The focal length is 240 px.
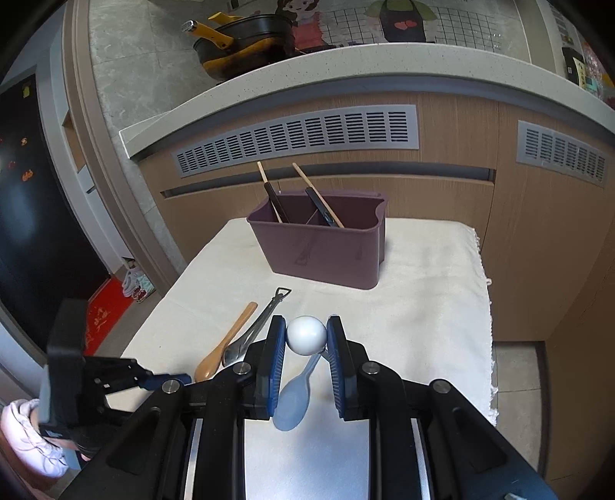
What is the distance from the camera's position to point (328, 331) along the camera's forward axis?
11.1cm

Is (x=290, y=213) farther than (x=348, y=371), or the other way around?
(x=290, y=213)

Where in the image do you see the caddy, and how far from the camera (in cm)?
(319, 246), 30.1 cm

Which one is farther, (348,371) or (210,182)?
(210,182)

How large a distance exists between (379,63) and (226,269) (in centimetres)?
44.4

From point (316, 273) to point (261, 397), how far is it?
0.921 ft

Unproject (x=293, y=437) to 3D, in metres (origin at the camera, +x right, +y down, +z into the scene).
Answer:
(-0.013, 0.178, 0.190)

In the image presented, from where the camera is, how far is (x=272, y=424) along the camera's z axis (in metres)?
0.21

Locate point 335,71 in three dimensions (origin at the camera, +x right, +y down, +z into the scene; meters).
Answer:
(0.046, -0.296, 0.282)

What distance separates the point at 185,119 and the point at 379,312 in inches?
21.59

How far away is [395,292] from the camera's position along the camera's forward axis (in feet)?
1.00

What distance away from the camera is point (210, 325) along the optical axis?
1.088 feet

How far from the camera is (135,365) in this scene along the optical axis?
0.19 metres

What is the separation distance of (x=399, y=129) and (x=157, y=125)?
0.56 meters

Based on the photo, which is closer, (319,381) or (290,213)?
(319,381)

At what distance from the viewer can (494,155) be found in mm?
281

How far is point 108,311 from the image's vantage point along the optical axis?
1.25m

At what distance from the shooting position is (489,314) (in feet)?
0.77
